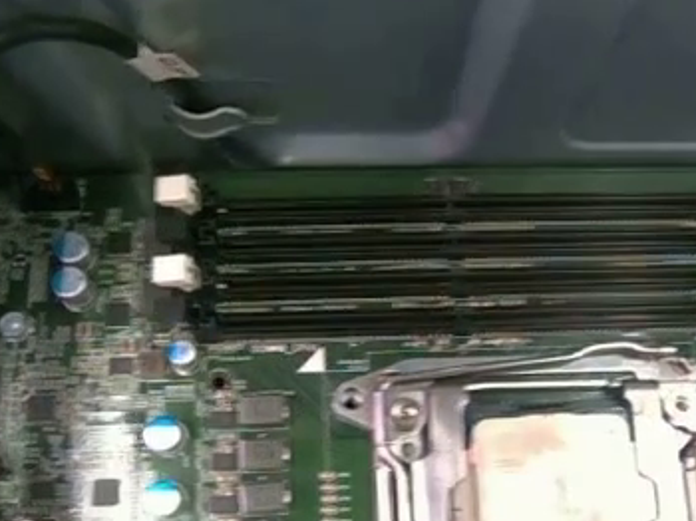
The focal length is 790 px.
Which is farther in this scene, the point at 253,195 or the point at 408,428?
the point at 253,195

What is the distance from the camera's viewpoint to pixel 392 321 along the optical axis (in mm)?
201

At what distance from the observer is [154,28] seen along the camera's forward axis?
0.169 m

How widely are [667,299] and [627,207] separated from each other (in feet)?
0.089

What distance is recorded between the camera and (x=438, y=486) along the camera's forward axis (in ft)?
0.600

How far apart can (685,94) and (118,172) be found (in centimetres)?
14.6

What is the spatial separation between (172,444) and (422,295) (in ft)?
0.238

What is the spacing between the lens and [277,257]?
20.4cm

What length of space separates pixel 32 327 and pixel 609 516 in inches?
5.87

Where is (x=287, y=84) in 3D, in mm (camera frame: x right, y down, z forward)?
(-14, -40, 189)

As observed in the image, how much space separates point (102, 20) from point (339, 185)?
0.241ft

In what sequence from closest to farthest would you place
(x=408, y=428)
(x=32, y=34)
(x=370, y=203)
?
(x=32, y=34), (x=408, y=428), (x=370, y=203)

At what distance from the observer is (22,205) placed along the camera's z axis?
21.1cm

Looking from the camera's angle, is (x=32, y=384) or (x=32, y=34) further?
(x=32, y=384)

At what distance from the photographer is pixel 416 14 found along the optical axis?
0.546 ft

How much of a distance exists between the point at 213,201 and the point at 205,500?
0.245 feet

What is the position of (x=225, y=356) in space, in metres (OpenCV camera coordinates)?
(-0.031, 0.024, 0.199)

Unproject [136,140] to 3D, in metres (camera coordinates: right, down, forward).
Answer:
(-0.052, -0.029, 0.203)

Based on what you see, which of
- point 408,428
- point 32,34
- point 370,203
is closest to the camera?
point 32,34

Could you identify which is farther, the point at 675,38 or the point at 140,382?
the point at 140,382

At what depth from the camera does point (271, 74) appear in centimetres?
18.5

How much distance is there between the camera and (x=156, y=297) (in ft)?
0.664

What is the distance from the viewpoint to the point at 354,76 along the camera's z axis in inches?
7.34
